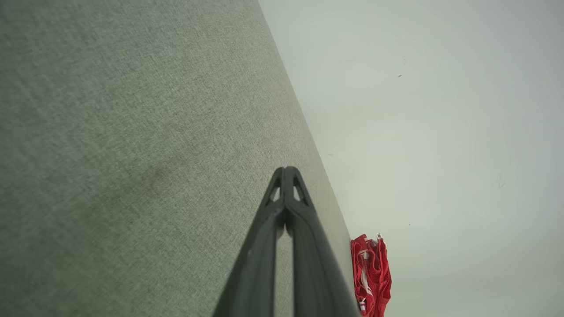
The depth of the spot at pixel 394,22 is 430 millimetres.
